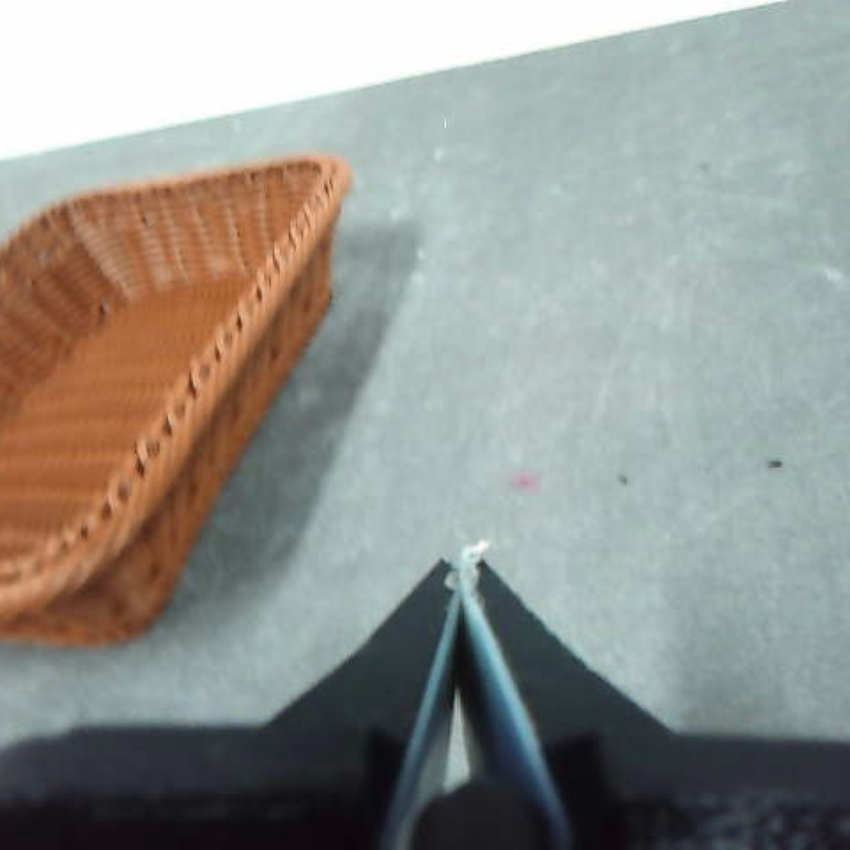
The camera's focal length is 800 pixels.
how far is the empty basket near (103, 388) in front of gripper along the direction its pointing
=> 266 mm
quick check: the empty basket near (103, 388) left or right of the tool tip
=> left
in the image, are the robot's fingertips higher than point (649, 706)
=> yes
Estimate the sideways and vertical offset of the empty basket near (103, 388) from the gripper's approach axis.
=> left by 184 mm; down by 57 mm
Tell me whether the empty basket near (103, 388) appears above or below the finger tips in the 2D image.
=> above
